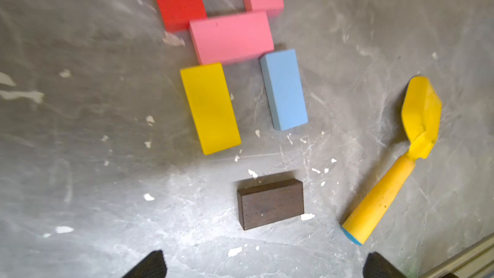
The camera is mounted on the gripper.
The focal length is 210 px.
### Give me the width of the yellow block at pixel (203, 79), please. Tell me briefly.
Just about 30 millimeters.

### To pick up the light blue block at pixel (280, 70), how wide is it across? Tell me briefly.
Looks like 31 millimeters.

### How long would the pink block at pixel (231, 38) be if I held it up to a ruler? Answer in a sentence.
It's about 62 millimeters long.

